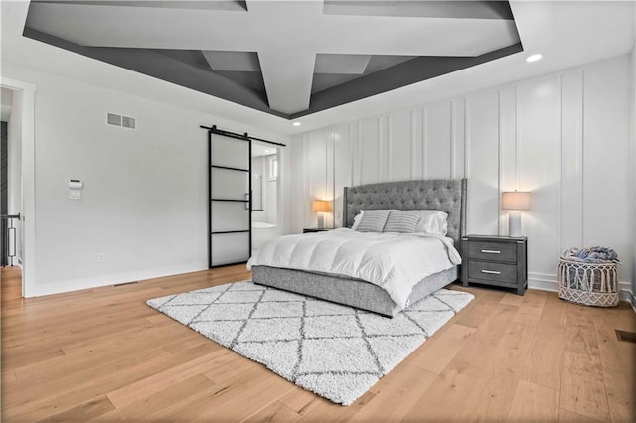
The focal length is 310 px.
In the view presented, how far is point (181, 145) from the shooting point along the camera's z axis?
4789 mm

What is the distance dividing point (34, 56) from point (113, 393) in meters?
3.51

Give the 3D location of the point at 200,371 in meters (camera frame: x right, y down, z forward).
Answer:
(-0.67, 0.92, 1.80)

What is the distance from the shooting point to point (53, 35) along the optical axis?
306 cm

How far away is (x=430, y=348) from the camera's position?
2.09 meters

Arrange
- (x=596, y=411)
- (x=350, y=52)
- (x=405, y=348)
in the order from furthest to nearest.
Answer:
(x=350, y=52)
(x=405, y=348)
(x=596, y=411)

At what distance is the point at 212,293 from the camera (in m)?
3.40

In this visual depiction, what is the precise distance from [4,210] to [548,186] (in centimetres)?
869

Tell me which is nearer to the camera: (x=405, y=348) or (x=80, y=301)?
(x=405, y=348)

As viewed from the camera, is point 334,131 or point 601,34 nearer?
point 601,34

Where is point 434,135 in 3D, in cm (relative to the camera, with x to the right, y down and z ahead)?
(166, -108, 447)

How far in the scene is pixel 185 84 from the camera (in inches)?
159

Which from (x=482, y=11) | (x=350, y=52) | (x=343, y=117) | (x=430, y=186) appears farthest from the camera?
(x=343, y=117)

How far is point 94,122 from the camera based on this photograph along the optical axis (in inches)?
155

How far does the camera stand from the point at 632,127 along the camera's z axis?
3.05 meters

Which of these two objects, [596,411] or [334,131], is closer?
[596,411]

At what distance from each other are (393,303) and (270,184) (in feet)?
21.4

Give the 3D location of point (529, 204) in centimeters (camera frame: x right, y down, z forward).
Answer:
(244, -9, 364)

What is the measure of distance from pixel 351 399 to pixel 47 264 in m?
3.82

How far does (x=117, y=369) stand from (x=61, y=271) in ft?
8.46

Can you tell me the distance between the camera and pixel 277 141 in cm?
630

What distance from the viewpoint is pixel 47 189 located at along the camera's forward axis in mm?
3564

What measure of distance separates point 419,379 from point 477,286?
2.50 metres
